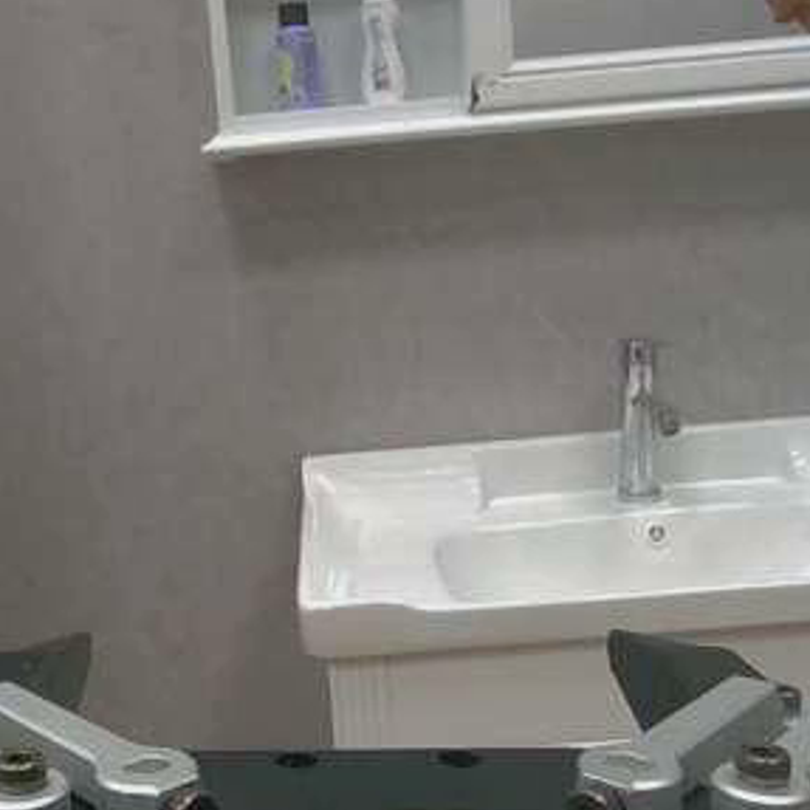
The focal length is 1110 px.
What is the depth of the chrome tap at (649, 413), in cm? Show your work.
Real size ~ 18.7 cm
Opposite edges: (646, 501), (652, 343)
Size in the image = sqrt((652 - 646)**2 + (501 - 343)**2) = 158 px
Depth = focal length * real size / size in the image = 1110 * 18.7 / 158 = 131.4 cm
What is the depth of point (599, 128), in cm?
130.5
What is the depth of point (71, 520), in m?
1.398
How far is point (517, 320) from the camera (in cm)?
134.5
